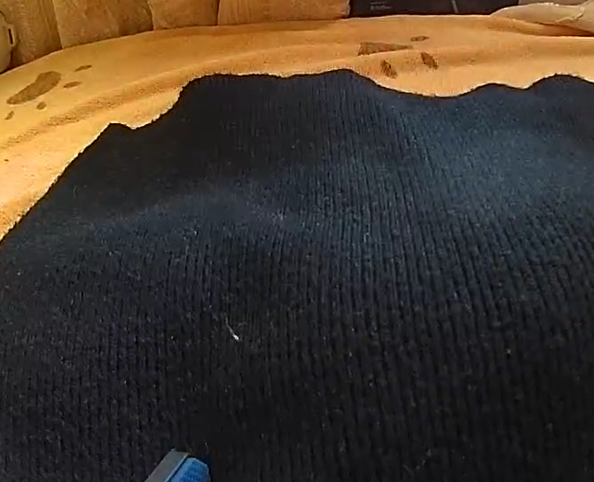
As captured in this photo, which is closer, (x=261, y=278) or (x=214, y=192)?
(x=261, y=278)

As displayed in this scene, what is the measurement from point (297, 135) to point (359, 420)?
0.361ft

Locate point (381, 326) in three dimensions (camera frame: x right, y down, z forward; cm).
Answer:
(1.7, 1.8, 11.1)

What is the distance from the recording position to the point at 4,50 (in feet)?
1.274

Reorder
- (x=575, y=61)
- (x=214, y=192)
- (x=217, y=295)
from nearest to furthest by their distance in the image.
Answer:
(x=217, y=295) → (x=214, y=192) → (x=575, y=61)

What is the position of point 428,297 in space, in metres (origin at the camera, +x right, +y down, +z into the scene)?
(0.028, 0.012, 0.113)

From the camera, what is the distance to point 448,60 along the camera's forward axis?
0.287 meters

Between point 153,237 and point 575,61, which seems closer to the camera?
point 153,237

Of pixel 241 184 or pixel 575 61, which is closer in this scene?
pixel 241 184

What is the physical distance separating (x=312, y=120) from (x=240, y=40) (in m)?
0.171

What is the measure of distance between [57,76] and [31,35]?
0.242ft

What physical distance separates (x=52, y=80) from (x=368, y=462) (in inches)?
13.65

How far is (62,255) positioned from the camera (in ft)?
0.466

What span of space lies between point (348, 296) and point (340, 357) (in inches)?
0.58

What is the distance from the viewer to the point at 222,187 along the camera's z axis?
0.562 ft

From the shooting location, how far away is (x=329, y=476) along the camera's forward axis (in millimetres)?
98

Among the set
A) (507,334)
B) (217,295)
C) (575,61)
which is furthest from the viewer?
(575,61)

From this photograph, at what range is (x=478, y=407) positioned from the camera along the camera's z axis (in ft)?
0.321

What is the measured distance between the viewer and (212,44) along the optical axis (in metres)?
0.333

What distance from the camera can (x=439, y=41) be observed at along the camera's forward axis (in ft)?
1.025

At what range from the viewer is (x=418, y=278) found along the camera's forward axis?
0.118 m

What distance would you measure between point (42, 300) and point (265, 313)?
0.062 meters

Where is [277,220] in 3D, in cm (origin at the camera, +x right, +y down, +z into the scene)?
(-0.5, -0.6, 14.6)
